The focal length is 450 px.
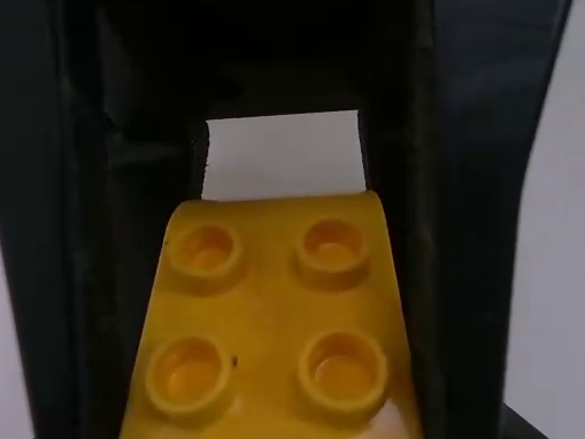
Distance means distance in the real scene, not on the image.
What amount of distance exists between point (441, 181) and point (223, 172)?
0.410ft

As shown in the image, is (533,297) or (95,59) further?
(533,297)

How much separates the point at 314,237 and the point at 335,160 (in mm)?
107

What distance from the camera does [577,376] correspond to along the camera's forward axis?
0.361 feet

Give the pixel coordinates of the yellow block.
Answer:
(270,306)

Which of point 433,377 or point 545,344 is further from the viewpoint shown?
point 545,344

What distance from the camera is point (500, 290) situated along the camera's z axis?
4.2cm

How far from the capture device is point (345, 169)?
0.528 feet

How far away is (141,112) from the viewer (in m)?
0.076

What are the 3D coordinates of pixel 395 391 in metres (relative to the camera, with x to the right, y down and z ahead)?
(0.011, 0.019, 0.049)

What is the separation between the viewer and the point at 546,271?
0.428 ft

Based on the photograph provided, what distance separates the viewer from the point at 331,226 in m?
0.061

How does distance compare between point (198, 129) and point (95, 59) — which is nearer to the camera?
point (95, 59)

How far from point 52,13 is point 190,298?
37mm

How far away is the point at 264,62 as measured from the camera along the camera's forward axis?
0.098m

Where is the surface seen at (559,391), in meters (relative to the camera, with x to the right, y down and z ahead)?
(0.064, 0.041, 0.108)

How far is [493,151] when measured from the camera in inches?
1.62
